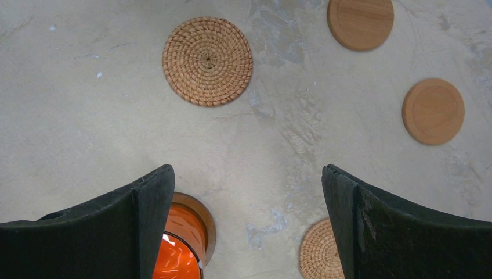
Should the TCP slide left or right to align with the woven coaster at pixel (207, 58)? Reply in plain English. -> The lateral correction needed for the woven coaster at pixel (207, 58) is to the left.
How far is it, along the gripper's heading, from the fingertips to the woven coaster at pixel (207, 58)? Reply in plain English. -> Counting only the direction the gripper points, the woven coaster at pixel (207, 58) is ahead of the jaw tips by 18.7 centimeters.
